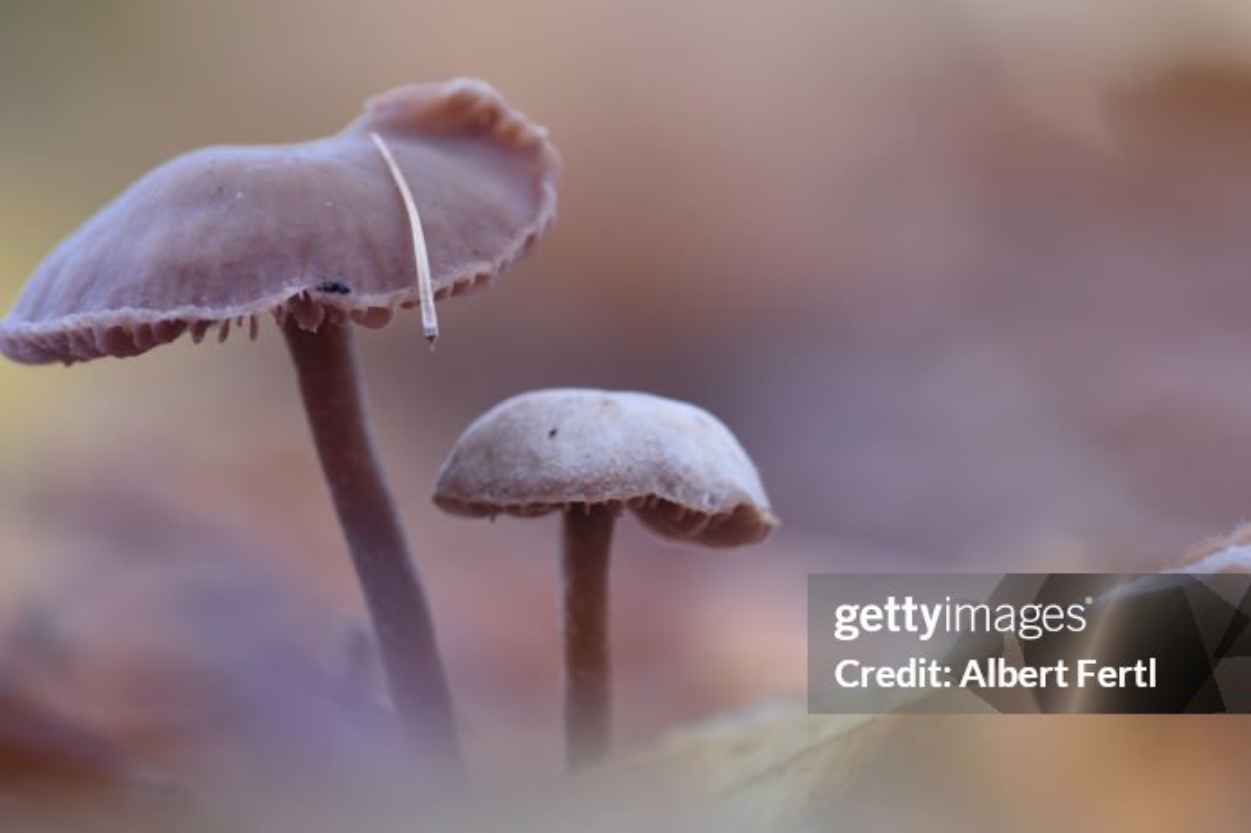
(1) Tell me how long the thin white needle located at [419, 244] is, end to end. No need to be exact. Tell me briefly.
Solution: My estimate is 15 mm.
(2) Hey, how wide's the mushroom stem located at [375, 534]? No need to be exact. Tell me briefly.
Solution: Around 4 mm, I'd say.
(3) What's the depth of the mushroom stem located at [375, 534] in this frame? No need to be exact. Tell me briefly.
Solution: About 134 mm from the camera.
